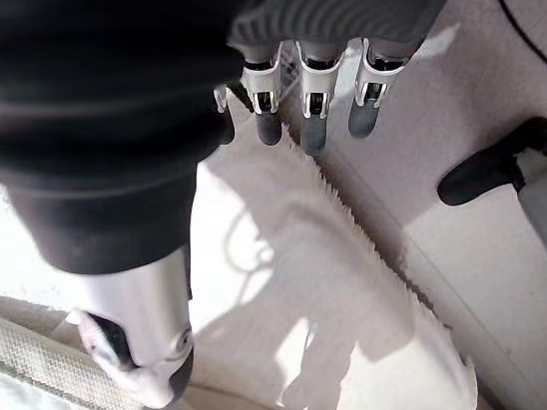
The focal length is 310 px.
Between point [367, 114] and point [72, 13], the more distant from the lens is point [367, 114].
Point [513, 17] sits 49.8 centimeters from the camera.
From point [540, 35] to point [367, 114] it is 55.0 centimeters.
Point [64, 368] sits 27.3 centimeters from the camera.
